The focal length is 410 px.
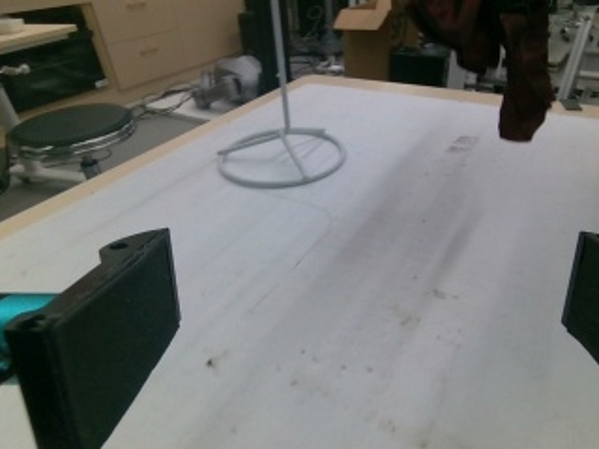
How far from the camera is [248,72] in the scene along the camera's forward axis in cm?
227.1

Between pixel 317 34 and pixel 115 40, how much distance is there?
1551 millimetres

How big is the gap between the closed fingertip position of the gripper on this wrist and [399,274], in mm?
176

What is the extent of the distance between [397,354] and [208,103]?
243.6 centimetres

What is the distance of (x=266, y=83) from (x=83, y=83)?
1196 mm

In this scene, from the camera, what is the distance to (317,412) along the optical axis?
20.2 cm

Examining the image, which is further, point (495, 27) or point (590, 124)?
point (590, 124)

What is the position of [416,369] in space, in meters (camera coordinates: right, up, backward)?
(0.063, -0.078, -0.215)

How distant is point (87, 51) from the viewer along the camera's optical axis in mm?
2537

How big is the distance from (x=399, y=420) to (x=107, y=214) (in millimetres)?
307

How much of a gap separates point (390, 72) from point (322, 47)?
4.015 ft

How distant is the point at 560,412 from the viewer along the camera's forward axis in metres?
0.187

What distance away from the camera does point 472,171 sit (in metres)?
0.388

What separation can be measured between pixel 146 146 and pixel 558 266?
2116 millimetres

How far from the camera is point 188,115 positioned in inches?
95.16

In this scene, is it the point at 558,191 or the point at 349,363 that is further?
the point at 558,191

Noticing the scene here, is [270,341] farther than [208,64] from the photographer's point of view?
No

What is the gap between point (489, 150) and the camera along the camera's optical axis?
42.3cm

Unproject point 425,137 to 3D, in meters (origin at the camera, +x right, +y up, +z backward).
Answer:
(0.147, 0.101, -0.462)

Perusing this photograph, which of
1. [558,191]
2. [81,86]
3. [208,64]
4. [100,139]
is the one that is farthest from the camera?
[208,64]

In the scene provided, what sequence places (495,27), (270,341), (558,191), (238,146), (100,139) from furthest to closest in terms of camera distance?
1. (100,139)
2. (238,146)
3. (558,191)
4. (270,341)
5. (495,27)

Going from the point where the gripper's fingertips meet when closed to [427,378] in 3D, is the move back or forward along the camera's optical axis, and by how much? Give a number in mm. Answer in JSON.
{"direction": "forward", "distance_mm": 98}

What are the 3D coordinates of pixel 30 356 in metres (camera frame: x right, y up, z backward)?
(-0.034, -0.017, -0.054)

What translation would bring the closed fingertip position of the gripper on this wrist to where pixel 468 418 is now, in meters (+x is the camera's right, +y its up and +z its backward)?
(0.064, -0.087, -0.078)

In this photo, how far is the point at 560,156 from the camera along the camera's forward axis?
40.1 centimetres

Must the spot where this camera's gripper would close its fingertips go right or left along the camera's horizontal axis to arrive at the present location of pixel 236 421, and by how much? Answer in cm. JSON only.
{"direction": "left", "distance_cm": 4.9}

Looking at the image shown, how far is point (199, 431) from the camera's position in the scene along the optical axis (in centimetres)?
20.1
